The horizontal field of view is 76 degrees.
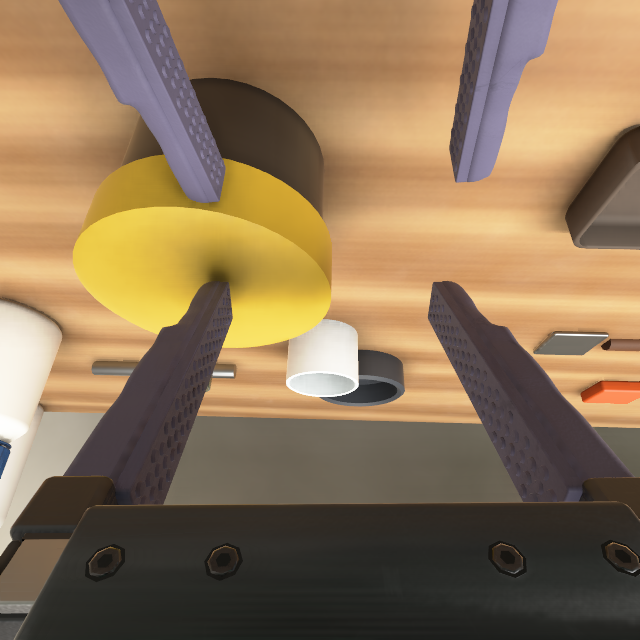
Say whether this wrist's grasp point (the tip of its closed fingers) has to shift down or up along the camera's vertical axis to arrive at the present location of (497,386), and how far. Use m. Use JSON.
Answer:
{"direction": "down", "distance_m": 0.025}

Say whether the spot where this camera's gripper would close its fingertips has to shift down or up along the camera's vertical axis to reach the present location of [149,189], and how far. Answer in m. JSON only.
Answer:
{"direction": "up", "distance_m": 0.037}

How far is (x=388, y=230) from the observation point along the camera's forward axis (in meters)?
0.26

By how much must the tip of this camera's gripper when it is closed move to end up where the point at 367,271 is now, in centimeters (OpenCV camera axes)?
(3.1, -2.8, 13.6)

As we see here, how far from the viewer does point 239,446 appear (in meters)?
1.13

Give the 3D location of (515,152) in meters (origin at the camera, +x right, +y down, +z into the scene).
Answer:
(0.100, -0.085, 0.210)

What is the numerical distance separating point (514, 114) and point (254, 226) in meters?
0.14

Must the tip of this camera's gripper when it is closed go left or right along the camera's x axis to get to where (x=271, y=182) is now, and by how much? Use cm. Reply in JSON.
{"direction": "left", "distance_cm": 2.3}

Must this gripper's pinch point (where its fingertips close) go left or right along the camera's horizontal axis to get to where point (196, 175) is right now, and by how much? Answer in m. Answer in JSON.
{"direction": "left", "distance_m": 0.043}

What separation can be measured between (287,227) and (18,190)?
0.635 ft

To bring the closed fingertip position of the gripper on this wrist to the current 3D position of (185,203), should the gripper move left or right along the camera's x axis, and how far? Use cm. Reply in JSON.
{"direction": "left", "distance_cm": 5.0}

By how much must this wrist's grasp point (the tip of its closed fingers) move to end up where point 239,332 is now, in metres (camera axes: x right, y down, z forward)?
(-0.045, 0.014, 0.041)

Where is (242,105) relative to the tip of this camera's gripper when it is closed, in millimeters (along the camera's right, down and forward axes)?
(-37, -83, 7)

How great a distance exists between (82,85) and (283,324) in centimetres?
14.1

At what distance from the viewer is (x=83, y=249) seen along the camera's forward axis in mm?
156

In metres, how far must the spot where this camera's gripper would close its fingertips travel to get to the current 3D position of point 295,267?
0.02

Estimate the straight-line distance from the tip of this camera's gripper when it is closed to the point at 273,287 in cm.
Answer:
2.5

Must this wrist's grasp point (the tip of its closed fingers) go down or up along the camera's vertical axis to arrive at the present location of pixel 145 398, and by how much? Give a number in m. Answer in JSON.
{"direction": "down", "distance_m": 0.027}

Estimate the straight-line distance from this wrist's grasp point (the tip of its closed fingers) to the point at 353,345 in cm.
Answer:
21.0

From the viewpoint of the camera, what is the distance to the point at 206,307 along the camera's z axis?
14.2cm
